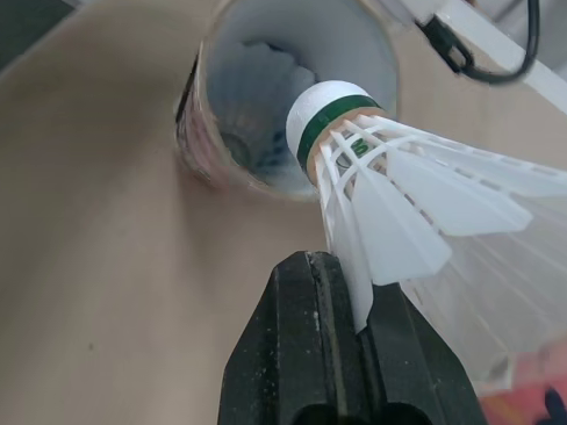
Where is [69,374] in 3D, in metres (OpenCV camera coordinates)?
(-0.087, 0.066, 0.185)

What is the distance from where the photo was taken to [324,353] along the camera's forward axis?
0.200 feet

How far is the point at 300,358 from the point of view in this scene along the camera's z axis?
60 millimetres

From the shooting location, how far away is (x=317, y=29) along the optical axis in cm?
17.2

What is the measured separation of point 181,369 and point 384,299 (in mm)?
161

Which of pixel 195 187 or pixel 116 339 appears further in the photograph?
pixel 195 187

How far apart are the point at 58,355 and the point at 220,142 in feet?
0.377

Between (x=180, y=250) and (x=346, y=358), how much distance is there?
18.6 cm

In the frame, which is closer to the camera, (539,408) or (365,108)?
(365,108)

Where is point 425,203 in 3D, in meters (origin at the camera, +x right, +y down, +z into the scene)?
(0.025, -0.002, 0.080)

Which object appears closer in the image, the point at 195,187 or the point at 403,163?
the point at 403,163

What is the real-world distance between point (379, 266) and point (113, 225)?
18.3 cm

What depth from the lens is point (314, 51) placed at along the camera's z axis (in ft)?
0.592

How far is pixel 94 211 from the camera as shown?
8.90 inches

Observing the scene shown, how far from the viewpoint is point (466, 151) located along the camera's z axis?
0.291ft

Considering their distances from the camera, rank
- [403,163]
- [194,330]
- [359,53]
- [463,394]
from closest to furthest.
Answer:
[463,394]
[403,163]
[359,53]
[194,330]

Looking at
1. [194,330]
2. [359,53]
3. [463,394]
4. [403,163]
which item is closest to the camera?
[463,394]

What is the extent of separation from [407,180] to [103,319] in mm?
165

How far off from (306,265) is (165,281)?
0.536 ft

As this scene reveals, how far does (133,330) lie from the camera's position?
205 mm

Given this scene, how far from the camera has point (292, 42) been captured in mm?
180

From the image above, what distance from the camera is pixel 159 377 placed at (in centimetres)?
20.0

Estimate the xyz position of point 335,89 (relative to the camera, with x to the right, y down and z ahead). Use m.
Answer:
(0.013, -0.031, 0.115)
